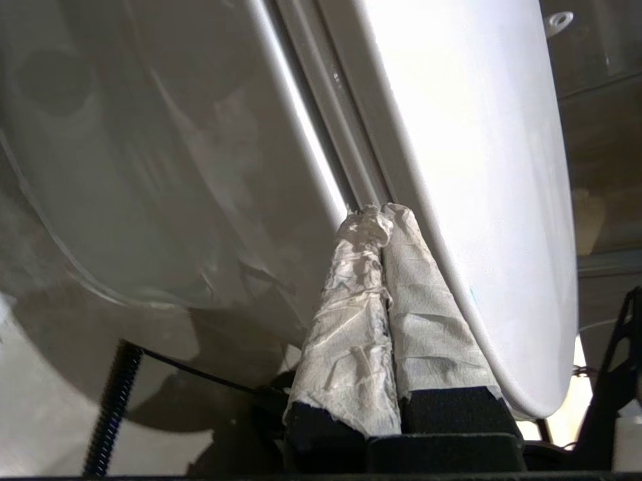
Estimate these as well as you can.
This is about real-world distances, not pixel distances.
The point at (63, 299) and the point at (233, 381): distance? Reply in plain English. Measured point to point, the point at (63, 299) and the point at (233, 381) are 254 mm apart.
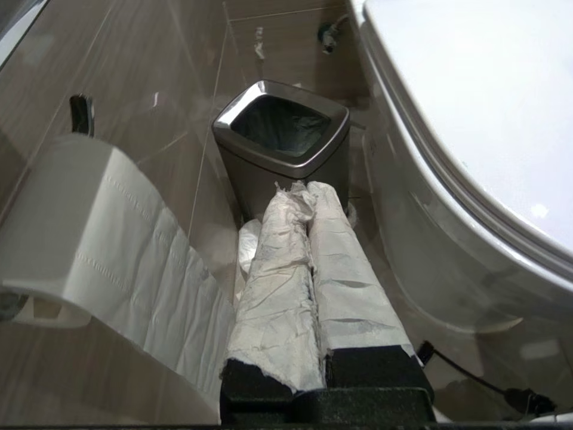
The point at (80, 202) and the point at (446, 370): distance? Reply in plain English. Measured point to point, the point at (80, 202) and the point at (446, 370) are 683 mm apart.
